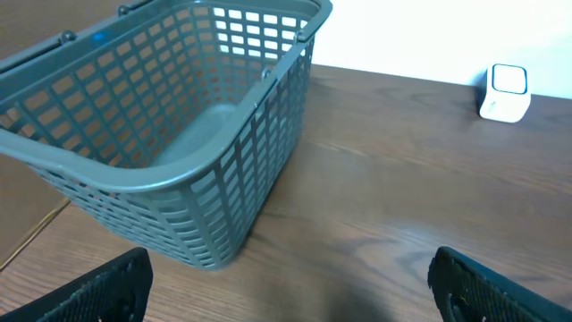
what is the distance from camera to the surface at (504, 12) minus the distance to the surface at (530, 236)
Use mm. Return JSON.
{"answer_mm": 177}

What's the straight distance from the surface at (530, 236) over to the surface at (102, 272)? Use mm. Return JSON.
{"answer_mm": 594}

Has the surface at (470, 111) got more than 500 millimeters of space between it and the camera? Return JSON.
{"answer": true}

